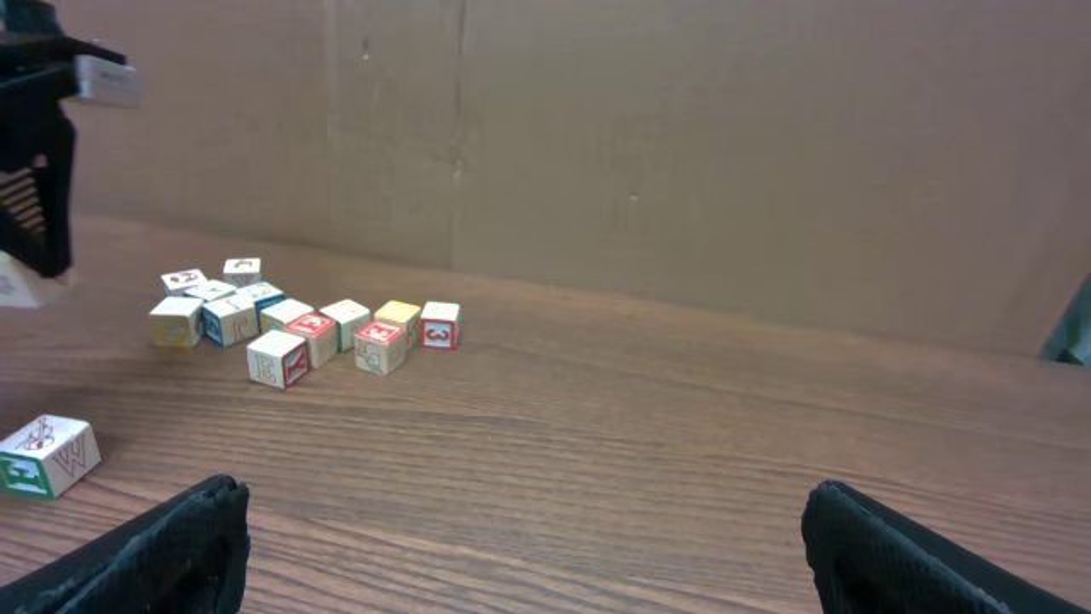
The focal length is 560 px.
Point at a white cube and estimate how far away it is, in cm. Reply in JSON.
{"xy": [51, 451], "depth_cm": 29.1}
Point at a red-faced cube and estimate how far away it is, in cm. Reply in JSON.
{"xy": [440, 314], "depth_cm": 47.2}
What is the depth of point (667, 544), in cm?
31.6
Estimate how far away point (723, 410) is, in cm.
44.4
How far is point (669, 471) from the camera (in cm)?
37.2
